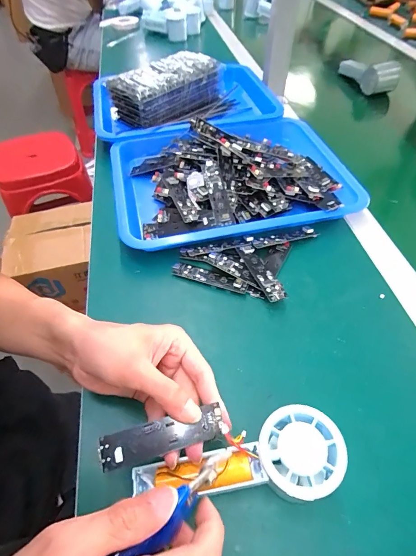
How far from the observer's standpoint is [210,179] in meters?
0.423

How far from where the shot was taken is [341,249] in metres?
0.420

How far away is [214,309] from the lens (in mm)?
371

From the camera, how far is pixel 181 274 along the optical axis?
1.292 ft

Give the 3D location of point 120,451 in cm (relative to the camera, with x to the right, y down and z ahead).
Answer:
(-6.2, 12.3, 23.2)

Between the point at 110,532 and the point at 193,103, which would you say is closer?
the point at 110,532

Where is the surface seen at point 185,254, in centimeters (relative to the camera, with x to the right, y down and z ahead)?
(-2.9, -2.9, 41.3)

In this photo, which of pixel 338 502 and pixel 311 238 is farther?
pixel 311 238

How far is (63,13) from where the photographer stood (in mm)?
1493

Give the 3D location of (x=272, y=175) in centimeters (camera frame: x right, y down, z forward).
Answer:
(9.0, -14.4, 45.9)

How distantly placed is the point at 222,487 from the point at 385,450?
15.5 centimetres

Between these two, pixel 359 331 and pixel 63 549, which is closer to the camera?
pixel 63 549

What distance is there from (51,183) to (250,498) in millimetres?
1162

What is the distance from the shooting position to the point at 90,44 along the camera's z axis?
1.576 meters

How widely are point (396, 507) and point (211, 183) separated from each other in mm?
372

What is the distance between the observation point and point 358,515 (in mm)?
252

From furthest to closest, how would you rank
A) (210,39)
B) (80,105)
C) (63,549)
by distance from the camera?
1. (80,105)
2. (210,39)
3. (63,549)

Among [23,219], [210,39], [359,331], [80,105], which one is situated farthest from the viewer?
[80,105]

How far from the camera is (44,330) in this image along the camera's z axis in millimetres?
293

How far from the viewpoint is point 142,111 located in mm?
557

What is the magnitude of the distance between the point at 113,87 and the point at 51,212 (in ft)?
1.178

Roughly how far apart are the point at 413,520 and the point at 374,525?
0.031 m

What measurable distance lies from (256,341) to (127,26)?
118.8cm
